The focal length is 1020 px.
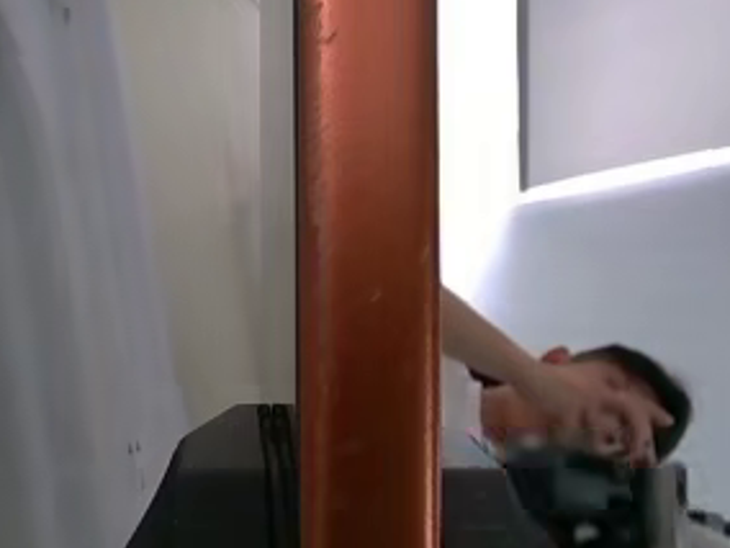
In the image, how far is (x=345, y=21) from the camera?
67mm

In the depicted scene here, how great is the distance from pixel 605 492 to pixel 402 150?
222mm

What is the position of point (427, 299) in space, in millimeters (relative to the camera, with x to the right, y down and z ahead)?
(4, 2, 65)

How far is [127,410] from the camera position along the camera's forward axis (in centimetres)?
22.0

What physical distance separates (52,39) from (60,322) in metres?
0.066

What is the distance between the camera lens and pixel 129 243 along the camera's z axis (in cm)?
24.0

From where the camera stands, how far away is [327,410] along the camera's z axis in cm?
6.3

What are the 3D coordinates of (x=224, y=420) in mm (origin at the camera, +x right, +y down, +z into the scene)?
(-12, 13, 89)

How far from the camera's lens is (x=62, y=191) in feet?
0.689

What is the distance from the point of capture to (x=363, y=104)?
6.6cm

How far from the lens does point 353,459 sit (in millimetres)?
62

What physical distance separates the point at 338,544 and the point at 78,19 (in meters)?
0.204

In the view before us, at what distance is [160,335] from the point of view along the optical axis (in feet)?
0.821

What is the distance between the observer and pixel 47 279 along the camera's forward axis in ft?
0.641

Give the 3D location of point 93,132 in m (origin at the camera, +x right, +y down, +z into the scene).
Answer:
(-0.063, -0.033, 0.233)
